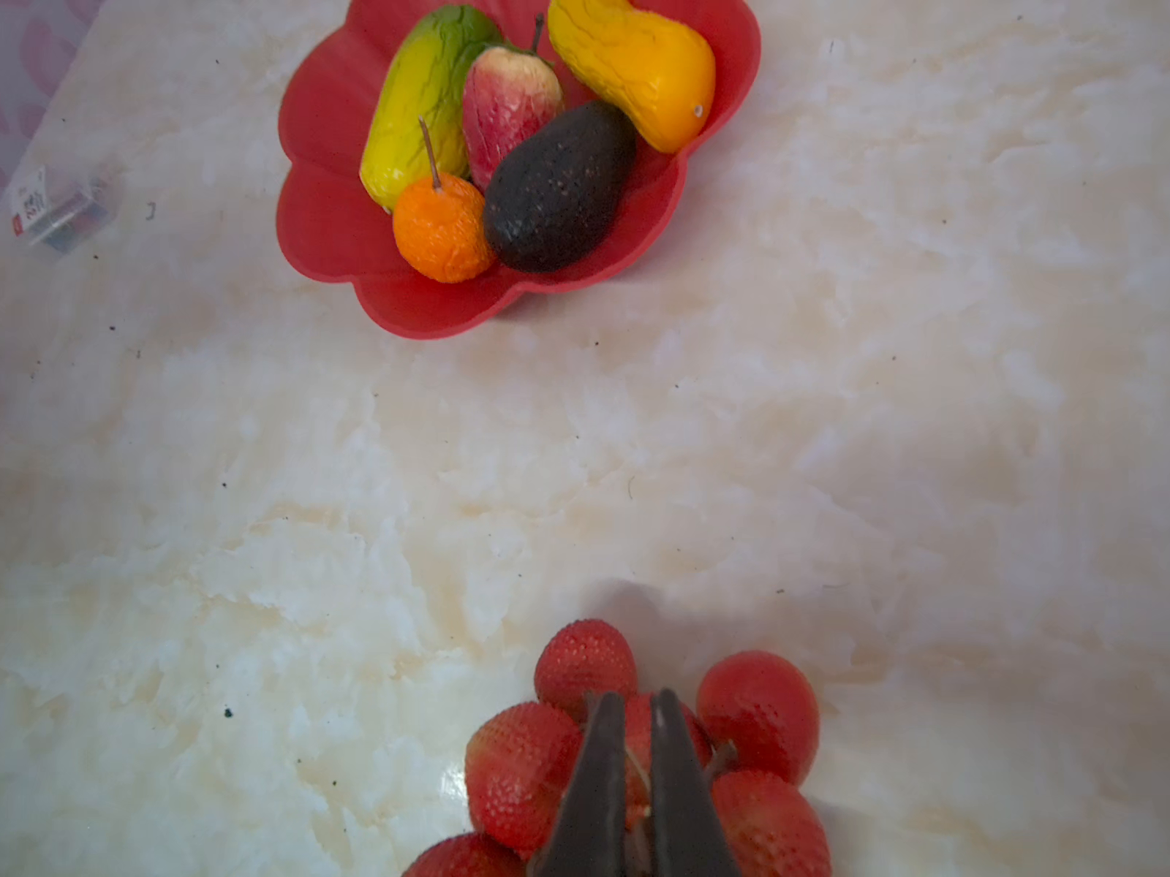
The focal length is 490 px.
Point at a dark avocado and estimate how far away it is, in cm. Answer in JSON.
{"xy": [561, 177], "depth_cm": 21.9}
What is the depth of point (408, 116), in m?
0.25
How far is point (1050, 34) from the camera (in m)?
0.23
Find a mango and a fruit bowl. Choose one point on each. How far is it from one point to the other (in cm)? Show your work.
Mango: at (425, 83), depth ≈ 25.1 cm
Fruit bowl: at (332, 226), depth ≈ 25.8 cm
Gap in the image plane ≈ 8.4 cm
Depth gap = 25.8 - 25.1 = 0.7 cm
Straight-line distance = √(gap in the image plane² + depth gap²) = √(8.4² + 0.7²) = 8.4 cm
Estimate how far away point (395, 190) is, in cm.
25.4
